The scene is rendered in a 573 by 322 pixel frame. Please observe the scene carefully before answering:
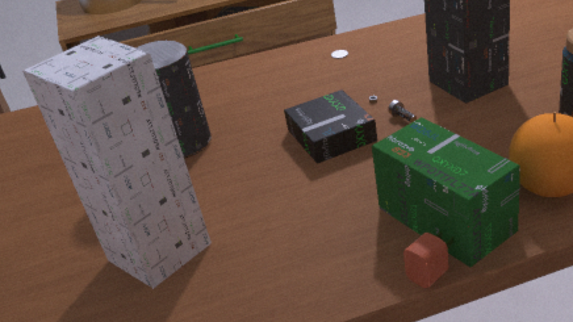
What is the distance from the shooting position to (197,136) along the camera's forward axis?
2.598ft

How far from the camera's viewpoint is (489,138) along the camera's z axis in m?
0.726

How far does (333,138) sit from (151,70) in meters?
0.241

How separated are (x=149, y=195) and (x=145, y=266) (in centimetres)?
6.7

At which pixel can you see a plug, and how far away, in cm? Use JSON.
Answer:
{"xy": [427, 259], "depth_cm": 54.5}

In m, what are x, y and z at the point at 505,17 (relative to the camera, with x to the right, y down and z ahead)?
(0.255, -0.168, 0.758)

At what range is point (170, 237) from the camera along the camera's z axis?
626 mm

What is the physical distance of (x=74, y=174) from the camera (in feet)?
1.995

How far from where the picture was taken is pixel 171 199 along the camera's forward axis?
0.614 metres

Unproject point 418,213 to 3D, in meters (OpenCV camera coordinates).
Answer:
(0.121, 0.048, 0.604)

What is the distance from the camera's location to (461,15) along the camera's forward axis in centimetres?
73.0

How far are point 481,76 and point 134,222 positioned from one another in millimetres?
435

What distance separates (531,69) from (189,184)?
47.4 centimetres

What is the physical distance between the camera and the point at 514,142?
0.616 m

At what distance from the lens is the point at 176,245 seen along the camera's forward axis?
63.5 centimetres
